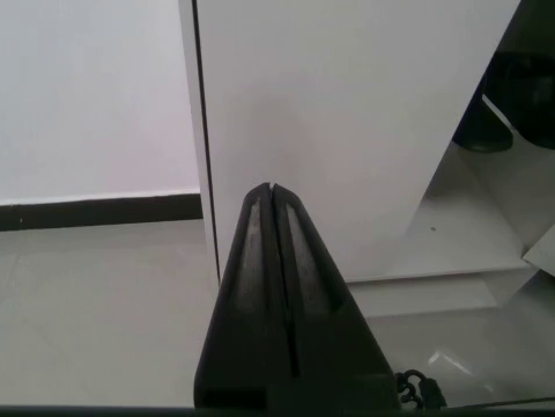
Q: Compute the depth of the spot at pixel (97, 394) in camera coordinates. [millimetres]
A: 487 millimetres
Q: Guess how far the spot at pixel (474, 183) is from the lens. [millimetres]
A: 613 millimetres
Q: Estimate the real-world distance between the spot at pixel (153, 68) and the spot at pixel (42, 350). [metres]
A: 0.437 metres
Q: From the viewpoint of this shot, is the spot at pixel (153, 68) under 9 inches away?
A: nope
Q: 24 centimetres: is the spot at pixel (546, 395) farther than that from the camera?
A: yep
